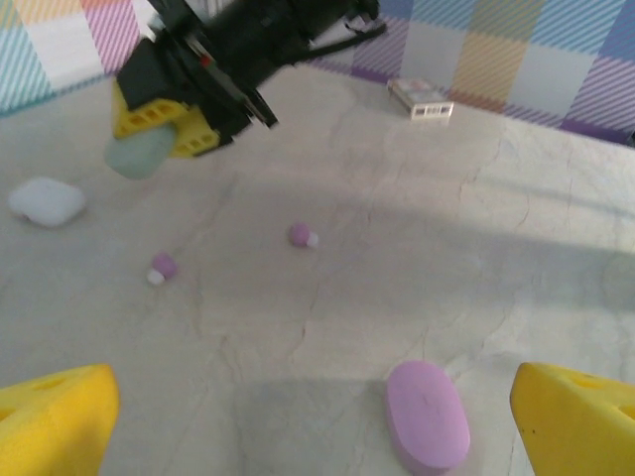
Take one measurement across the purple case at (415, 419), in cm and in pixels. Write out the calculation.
True size ≈ 4.3 cm
Edge pixels: (389, 425), (464, 410)
Apparent size = sqrt((464 - 389)^2 + (425 - 410)^2) = 76 px
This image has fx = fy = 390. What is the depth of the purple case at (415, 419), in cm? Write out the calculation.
Distance = focal length * true size / apparent size = 390 * 4.3 / 76 = 22.1 cm
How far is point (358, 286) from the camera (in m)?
0.305
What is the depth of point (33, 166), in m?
0.401
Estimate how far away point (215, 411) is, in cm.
23.0
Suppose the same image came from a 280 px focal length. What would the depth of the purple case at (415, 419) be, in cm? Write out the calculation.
Distance = focal length * true size / apparent size = 280 * 4.3 / 76 = 15.8 cm
